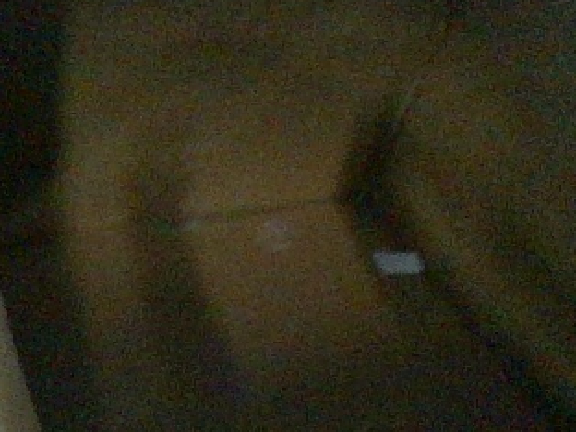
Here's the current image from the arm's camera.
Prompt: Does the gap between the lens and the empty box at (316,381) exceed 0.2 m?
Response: yes

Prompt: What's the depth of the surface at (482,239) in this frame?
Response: about 0.408 m

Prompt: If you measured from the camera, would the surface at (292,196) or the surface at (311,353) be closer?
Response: the surface at (311,353)

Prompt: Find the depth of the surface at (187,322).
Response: about 0.353 m

